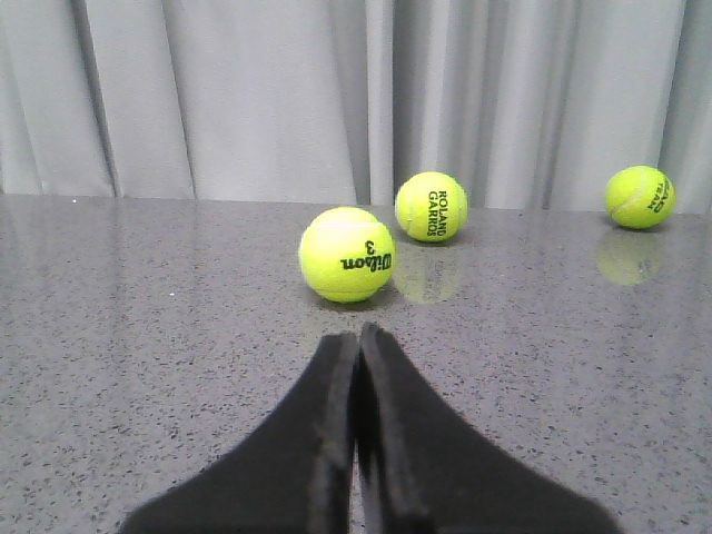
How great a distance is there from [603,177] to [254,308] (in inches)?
18.30

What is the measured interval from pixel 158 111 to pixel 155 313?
343mm

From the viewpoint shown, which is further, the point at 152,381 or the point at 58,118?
the point at 58,118

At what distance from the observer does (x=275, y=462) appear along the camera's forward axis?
6.8 centimetres

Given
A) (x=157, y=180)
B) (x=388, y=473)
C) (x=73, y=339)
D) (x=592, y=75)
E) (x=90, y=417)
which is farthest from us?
(x=157, y=180)

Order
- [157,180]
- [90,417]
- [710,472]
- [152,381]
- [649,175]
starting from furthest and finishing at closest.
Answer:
[157,180] > [649,175] > [152,381] > [90,417] > [710,472]

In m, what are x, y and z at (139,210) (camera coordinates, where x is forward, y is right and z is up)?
(0.633, -0.251, 0.036)

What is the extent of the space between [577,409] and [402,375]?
0.220m

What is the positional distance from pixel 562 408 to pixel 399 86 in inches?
18.02

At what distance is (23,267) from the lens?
1.515 ft

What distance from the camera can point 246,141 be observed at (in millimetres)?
658

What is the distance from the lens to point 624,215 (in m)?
0.570

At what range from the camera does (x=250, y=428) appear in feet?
0.854

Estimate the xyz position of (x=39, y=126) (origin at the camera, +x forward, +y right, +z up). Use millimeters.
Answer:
(651, -376, 137)

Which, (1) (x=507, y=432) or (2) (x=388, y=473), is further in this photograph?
(1) (x=507, y=432)

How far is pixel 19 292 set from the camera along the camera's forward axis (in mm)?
412

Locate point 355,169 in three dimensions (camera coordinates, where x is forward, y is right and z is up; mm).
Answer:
(675, -2, 90)

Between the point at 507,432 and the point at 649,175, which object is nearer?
the point at 507,432

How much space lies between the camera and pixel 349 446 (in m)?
0.088

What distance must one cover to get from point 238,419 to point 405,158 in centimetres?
46.4

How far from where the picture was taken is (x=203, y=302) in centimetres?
39.8

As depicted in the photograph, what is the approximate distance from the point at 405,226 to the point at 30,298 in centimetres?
31.4

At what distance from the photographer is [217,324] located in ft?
1.200
